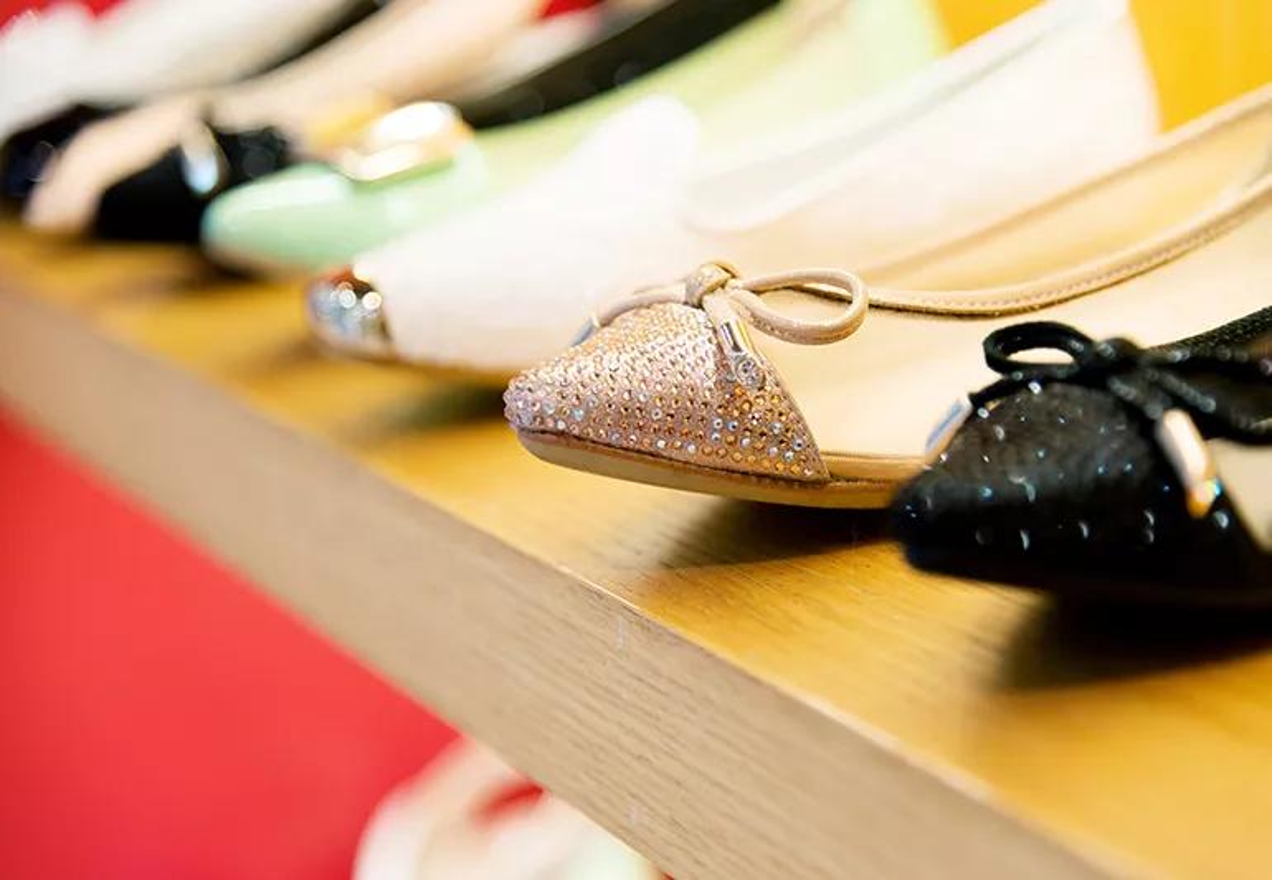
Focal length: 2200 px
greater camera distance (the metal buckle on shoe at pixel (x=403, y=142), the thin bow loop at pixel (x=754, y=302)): the metal buckle on shoe
